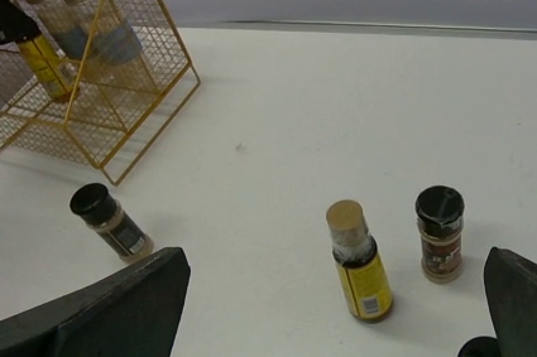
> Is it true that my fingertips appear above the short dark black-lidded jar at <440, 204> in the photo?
No.
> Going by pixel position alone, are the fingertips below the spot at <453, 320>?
No.
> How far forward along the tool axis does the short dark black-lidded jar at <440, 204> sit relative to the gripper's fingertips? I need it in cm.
17.9 cm or so.
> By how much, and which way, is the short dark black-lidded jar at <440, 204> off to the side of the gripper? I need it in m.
My estimate is 0.088 m right.
